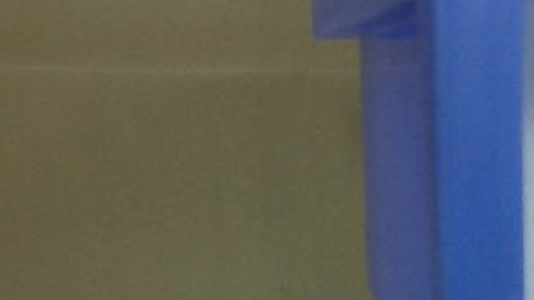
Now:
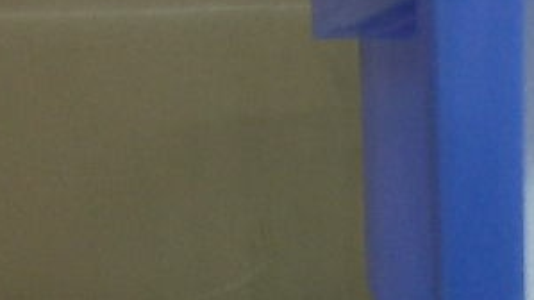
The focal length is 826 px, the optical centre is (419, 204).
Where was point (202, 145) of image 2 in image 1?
[222, 203]
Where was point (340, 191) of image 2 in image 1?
[356, 253]
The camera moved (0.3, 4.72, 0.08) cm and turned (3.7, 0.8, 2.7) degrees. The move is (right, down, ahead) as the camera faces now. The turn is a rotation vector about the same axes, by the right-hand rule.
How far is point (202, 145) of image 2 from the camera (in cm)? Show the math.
In image 1: (222, 203)
Lens distortion: small
With the camera's turn undone = (222, 203) rotated by (-3.7, -0.8, -2.7) degrees = (211, 266)
Parallax in y = 266 - 145 = 121 px
Pixels from centre = 266 - 204 = 62 px
Depth = (focal length * move down - pixels from centre * move ahead) / parallax = (826 * 4.72 - 62 * 0.08) / 121 = (3898.72 - 4.96) / 121 = 3893.76 / 121 = 32.2 cm
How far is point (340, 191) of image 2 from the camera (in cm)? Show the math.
In image 1: (356, 253)
Lens distortion: small
With the camera's turn undone = (356, 253) rotated by (-3.7, -0.8, -2.7) degrees = (348, 310)
Parallax in y = 310 - 191 = 119 px
Pixels from centre = 310 - 204 = 106 px
Depth = (focal length * move down - pixels from centre * move ahead) / parallax = (826 * 4.72 - 106 * 0.08) / 119 = (3898.72 - 8.48) / 119 = 3890.24 / 119 = 32.7 cm
